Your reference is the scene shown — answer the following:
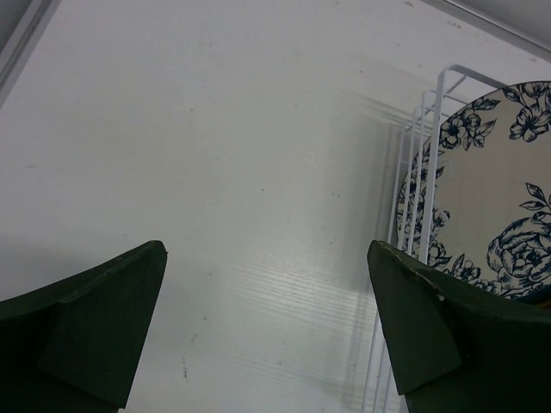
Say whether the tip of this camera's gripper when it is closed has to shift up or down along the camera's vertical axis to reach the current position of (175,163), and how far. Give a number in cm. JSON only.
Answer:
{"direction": "up", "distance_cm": 6.9}

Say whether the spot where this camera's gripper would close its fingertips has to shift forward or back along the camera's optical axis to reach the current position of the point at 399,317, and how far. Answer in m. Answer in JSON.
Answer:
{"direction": "back", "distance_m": 0.037}

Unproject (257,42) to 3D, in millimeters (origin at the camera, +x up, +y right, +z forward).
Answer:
(214, -25, 423)

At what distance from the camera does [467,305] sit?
0.075 m

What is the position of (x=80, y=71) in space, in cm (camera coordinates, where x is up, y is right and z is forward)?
(15.3, -21.6, 36.4)

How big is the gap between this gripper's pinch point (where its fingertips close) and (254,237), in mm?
223

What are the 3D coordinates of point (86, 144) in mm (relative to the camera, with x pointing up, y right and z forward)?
(71, -201, 350)

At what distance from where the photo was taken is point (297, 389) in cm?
35.1

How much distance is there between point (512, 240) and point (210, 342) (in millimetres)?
293

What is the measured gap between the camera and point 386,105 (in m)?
0.450

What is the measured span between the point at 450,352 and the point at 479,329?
15mm

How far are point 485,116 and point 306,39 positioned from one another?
24.1cm

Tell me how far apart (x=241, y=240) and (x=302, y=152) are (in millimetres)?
129

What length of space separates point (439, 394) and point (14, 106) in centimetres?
43.3

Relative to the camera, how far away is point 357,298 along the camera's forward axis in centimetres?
38.6

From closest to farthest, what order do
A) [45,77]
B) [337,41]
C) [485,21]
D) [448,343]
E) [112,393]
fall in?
[448,343] < [112,393] < [45,77] < [337,41] < [485,21]

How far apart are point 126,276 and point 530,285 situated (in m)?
0.284

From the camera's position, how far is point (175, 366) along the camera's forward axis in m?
0.328

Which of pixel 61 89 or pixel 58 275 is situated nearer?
pixel 58 275

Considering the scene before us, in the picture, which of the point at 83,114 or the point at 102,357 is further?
the point at 83,114

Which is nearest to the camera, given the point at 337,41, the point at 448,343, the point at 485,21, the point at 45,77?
the point at 448,343

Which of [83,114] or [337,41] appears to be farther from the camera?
[337,41]

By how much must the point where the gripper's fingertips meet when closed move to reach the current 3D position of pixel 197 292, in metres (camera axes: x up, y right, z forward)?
(-0.067, -0.077, 0.197)

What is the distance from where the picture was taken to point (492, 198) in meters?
0.308

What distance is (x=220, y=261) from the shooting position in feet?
1.175

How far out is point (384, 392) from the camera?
374 millimetres

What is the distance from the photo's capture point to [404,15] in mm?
490
